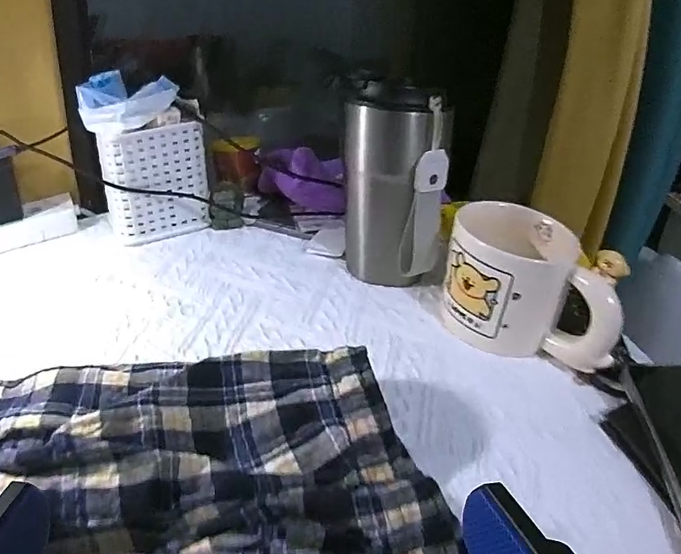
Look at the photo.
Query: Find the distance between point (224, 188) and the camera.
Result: around 50.3 cm
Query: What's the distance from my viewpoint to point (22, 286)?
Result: around 39.1 cm
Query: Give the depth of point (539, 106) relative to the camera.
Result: around 64.4 cm
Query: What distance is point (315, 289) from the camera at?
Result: around 41.2 cm
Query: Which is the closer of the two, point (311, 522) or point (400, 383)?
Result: point (311, 522)
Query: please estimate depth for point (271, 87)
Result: around 59.3 cm
